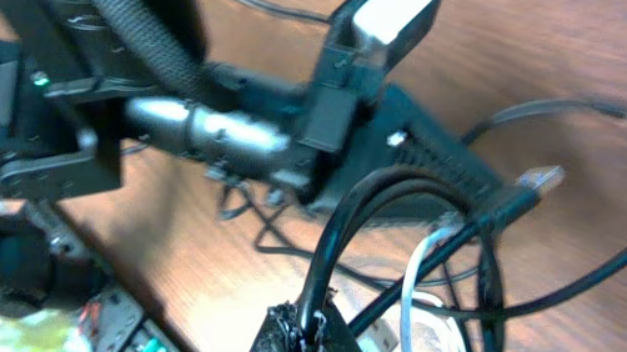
Input: What's farther from the viewpoint: the spot at pixel <265, 8> or the spot at pixel <442, 147>?
Output: the spot at pixel <265, 8>
Input: camera to the spot at pixel <625, 1> distance pls
Output: 41 cm
Input: Need the farther of the spot at pixel <257, 220> and the spot at pixel <390, 257> from the camera.
Output: the spot at pixel <257, 220>
Input: From this vantage point, how far off is the spot at pixel <231, 335>?
Output: 40 cm
Input: What's the distance from my viewpoint to the spot at pixel <69, 110>?
Output: 18 cm
